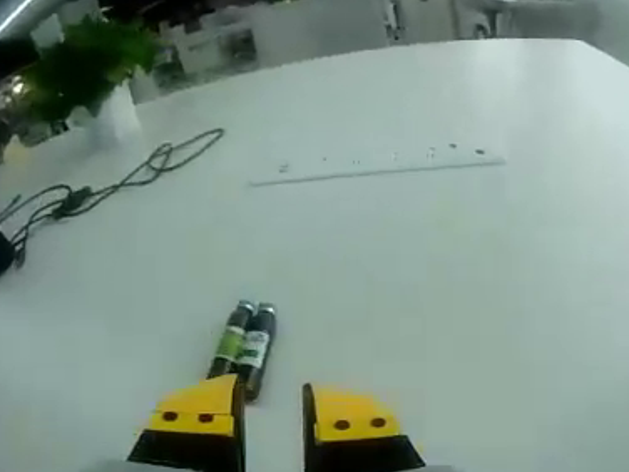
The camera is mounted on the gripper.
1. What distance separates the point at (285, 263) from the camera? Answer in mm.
The point at (285, 263) sits about 296 mm away.
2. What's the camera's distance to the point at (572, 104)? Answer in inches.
It's about 15.4 in away.
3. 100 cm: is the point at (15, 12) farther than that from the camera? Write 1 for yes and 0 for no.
1
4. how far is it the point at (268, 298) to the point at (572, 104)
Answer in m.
It comes to 0.493 m.
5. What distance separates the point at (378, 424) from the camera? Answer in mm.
Roughly 83 mm.
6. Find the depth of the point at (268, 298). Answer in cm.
Somewhere near 27.0 cm.
